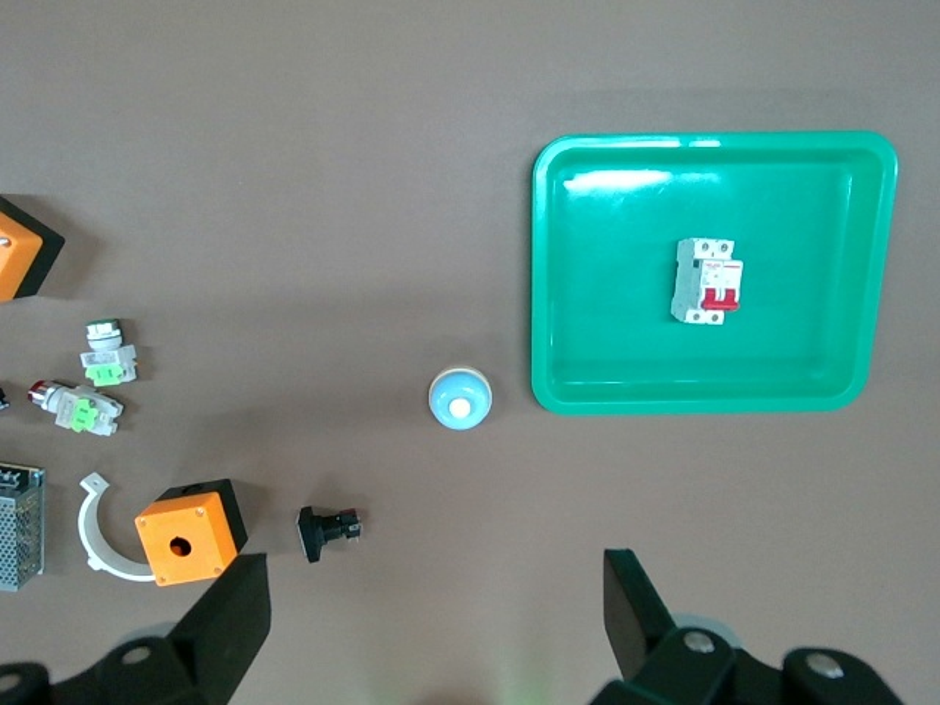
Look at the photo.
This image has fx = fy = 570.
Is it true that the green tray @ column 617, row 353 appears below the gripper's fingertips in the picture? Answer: no
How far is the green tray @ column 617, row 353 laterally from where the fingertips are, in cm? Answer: 16.1cm right
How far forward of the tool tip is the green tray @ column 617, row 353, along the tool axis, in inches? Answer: 16.5in
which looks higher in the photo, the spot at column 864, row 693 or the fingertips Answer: the fingertips
